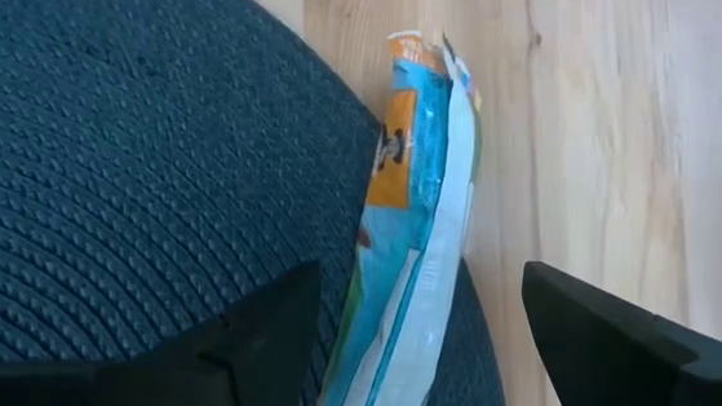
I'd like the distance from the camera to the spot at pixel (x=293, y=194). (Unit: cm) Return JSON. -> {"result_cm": 12.5}
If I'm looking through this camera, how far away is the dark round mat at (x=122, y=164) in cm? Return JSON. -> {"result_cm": 12.1}
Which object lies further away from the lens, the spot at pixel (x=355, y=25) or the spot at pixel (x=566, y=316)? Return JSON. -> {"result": "spot at pixel (x=355, y=25)"}
